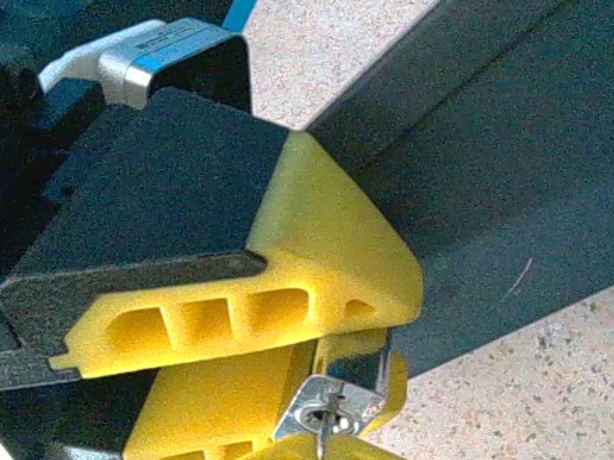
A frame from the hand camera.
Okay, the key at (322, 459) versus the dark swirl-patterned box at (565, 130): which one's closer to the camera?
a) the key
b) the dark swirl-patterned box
a)
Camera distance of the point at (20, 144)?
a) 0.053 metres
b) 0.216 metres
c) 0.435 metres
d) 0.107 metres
d)
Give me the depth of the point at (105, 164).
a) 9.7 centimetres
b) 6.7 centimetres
a)
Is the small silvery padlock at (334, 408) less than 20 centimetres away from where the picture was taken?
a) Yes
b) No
a)
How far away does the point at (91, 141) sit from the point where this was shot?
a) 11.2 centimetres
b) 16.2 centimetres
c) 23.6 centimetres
a)
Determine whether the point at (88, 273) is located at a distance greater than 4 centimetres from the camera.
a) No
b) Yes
b)
